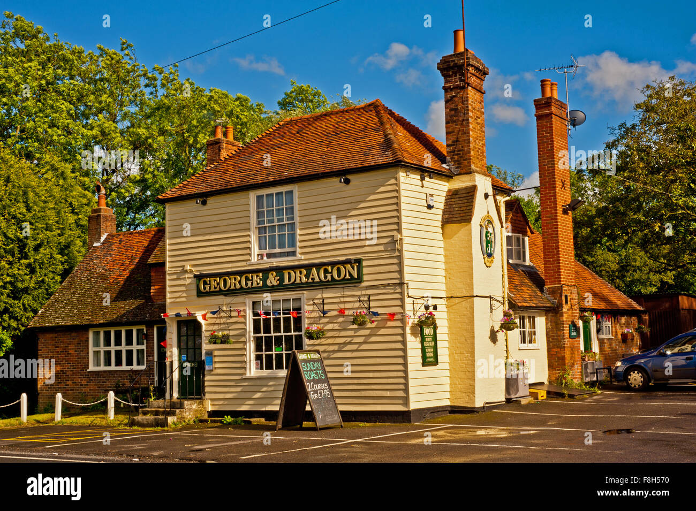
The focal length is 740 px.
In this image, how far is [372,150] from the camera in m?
18.2

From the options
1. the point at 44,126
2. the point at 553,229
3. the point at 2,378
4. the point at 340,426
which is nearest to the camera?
the point at 340,426

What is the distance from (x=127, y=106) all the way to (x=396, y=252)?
29.9 metres

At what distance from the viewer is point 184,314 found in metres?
20.2

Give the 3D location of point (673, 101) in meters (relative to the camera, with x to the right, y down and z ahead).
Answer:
(14.13, -6.67, 32.03)

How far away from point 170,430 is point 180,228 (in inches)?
226

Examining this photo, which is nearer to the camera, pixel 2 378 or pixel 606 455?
pixel 606 455

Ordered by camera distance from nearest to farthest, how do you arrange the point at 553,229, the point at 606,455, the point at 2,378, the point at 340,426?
the point at 606,455 < the point at 340,426 < the point at 553,229 < the point at 2,378

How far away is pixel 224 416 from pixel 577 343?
11.4m

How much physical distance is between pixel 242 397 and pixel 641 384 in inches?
479

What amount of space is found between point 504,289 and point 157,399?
33.3ft

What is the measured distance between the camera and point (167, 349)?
67.8 ft

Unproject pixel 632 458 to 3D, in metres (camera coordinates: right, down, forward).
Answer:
(4.11, 2.95, 10.68)

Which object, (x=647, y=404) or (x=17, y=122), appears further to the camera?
(x=17, y=122)

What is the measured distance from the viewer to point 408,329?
17.0 meters

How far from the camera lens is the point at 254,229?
19.3 meters

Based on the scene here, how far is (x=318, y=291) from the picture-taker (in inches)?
716

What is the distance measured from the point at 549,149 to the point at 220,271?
36.7 feet

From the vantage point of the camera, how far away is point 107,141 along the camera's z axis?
130ft

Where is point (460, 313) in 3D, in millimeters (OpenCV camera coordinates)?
(2777, 1425, 18172)

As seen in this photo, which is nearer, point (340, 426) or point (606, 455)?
point (606, 455)

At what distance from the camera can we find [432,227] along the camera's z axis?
1825 centimetres

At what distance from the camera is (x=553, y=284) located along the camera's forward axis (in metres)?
23.4
